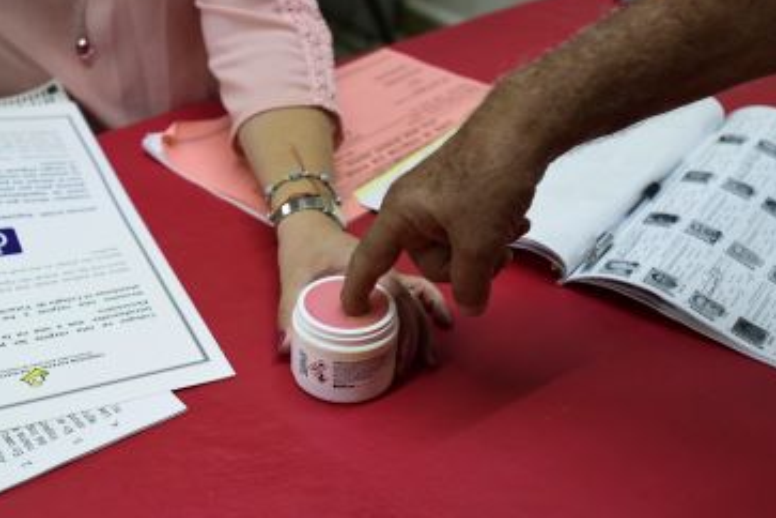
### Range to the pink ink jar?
Approximately 920 millimetres.

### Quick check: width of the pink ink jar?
Just about 73 millimetres.

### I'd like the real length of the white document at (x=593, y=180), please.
My estimate is 285 millimetres.

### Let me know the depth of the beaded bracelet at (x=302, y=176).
The beaded bracelet at (x=302, y=176) sits about 1098 millimetres away.

